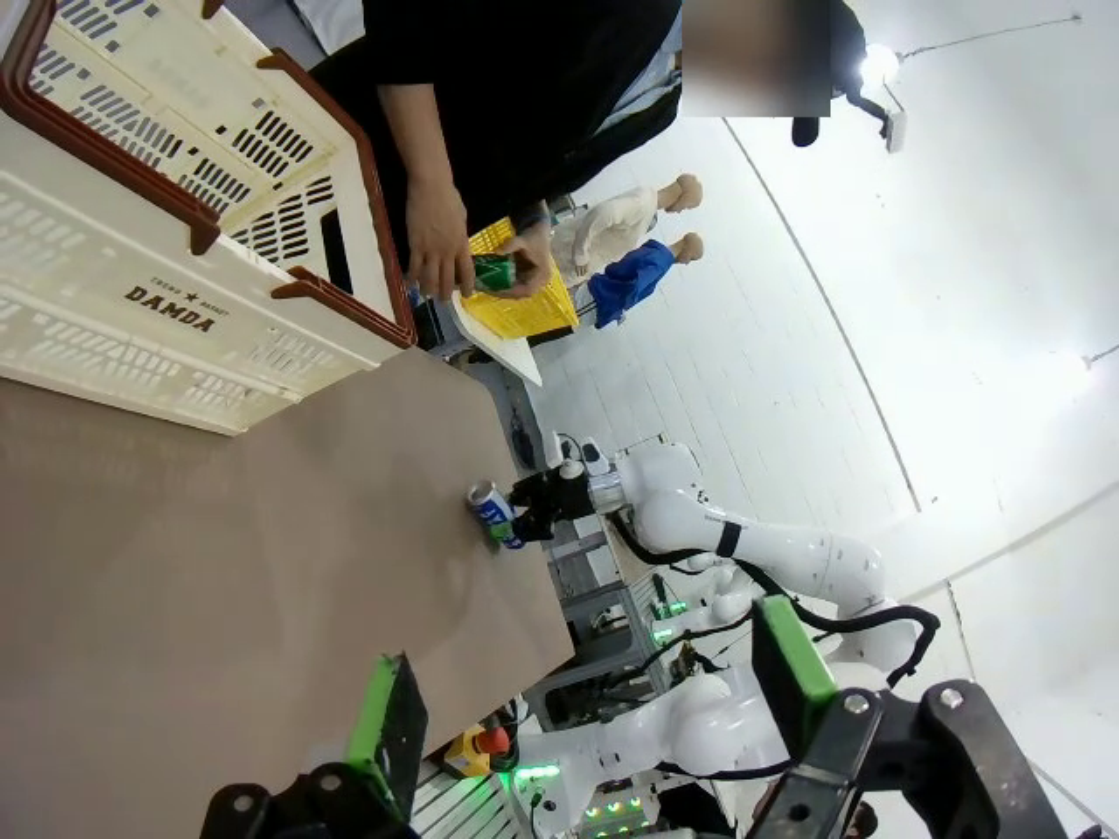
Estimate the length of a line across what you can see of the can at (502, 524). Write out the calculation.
Actual size ≈ 13.7 cm
Edge pixels: (473, 485), (520, 548)
Apparent size = √((520 - 473)² + (548 - 485)²) = 79 px
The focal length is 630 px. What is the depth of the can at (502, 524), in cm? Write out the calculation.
Distance from the camera = focal length · actual size / apparent size = 630 · 13.7 / 79 = 109.3 cm
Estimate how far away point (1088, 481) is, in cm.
294.8
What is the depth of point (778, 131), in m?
3.778
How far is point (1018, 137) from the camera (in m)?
3.145
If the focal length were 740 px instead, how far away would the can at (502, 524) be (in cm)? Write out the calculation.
Distance from the camera = focal length · actual size / apparent size = 740 · 13.7 / 79 = 128.3 cm
